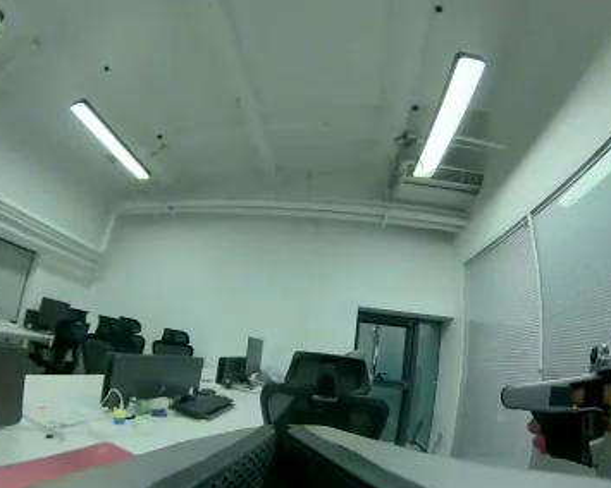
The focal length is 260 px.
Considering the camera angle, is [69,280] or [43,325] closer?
[43,325]

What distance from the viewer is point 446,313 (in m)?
2.96

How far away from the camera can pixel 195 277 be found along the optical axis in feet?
10.87

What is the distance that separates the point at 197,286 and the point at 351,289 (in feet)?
6.69

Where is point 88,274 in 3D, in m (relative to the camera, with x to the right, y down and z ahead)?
(-3.514, 0.342, 3.396)

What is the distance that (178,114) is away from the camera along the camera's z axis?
8.923 ft

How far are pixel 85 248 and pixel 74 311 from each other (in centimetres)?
94.4

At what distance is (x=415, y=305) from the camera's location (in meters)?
3.04

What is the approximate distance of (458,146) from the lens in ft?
9.11

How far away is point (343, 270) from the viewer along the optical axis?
3.27 metres

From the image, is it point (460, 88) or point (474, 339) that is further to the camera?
point (474, 339)

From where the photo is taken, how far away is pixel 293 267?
130.66 inches

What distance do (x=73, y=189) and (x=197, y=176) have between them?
1.90 m

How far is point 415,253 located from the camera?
330.7 cm

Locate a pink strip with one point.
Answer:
[55, 468]

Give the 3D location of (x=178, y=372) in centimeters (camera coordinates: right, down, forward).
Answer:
(-73.0, 71.6, 124.8)

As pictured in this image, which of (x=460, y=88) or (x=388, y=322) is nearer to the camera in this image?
(x=460, y=88)

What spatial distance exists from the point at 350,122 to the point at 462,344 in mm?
2726
